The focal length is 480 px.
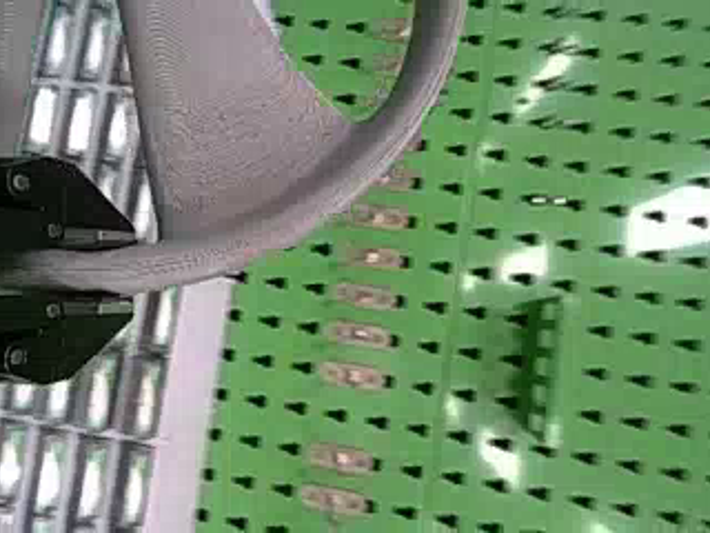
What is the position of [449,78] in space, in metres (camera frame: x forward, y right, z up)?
(0.626, 0.120, 0.241)

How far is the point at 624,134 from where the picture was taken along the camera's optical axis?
63.0 cm

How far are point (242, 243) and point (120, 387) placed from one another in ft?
1.213

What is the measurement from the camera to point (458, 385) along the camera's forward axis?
1.922 ft

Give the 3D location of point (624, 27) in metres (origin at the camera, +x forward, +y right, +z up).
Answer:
(0.627, 0.341, 0.303)

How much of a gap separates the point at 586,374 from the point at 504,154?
0.288 m

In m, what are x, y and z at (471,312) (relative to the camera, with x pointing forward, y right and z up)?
(0.607, 0.144, -0.057)

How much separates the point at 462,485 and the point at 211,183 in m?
0.539

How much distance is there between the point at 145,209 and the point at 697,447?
0.670m

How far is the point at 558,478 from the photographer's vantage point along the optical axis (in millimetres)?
573

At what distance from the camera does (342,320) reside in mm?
595

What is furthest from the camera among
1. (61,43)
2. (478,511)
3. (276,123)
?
(478,511)

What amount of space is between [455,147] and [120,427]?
0.498 metres

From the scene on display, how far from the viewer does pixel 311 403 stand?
58.7 centimetres

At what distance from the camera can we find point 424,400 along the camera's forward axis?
58.5cm

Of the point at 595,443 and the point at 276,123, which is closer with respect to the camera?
the point at 276,123

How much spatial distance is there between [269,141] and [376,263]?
0.447 meters

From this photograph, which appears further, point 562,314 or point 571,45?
point 571,45

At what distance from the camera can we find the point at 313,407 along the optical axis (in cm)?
58.7

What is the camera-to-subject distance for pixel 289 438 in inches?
22.93

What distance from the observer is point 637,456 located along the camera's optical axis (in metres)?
0.574

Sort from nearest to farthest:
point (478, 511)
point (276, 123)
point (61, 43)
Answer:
point (276, 123)
point (61, 43)
point (478, 511)
